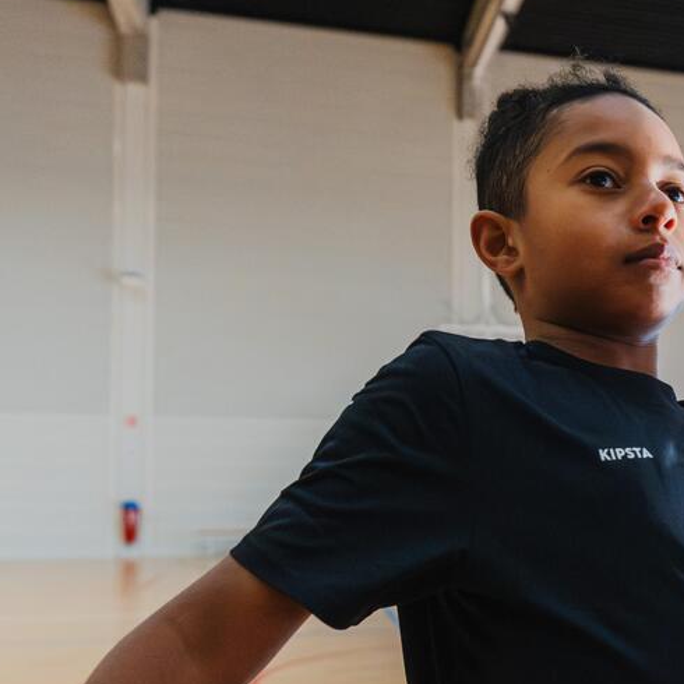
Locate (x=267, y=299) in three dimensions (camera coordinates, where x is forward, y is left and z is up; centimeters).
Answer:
(1435, 105, 58)

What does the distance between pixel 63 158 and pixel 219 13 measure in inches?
123

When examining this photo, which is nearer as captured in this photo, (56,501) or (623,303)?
(623,303)

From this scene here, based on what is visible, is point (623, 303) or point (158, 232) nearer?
point (623, 303)

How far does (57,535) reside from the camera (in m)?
13.6

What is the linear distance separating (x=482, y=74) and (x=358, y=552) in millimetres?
14910

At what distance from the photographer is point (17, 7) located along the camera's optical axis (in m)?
14.6

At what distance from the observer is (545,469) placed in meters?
0.74

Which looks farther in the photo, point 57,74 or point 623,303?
point 57,74

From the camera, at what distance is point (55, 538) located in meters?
13.6

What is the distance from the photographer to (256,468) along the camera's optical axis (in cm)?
1397

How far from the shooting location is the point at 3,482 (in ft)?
44.7

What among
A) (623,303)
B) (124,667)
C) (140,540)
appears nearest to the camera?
(124,667)

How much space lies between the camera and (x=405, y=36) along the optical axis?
15.2 metres

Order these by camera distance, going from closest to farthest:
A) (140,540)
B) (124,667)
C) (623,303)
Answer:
(124,667) < (623,303) < (140,540)

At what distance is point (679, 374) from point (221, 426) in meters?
7.17

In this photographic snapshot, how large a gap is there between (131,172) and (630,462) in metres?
14.2

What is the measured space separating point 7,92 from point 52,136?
816mm

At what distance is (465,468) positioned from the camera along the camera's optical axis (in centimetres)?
72

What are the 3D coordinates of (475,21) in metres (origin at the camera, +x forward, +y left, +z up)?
(14.15, -1.94, 4.49)

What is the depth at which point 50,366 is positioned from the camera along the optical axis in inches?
547

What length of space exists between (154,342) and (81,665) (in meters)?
8.24

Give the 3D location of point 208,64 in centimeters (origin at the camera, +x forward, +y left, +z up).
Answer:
(1481, 187, 394)
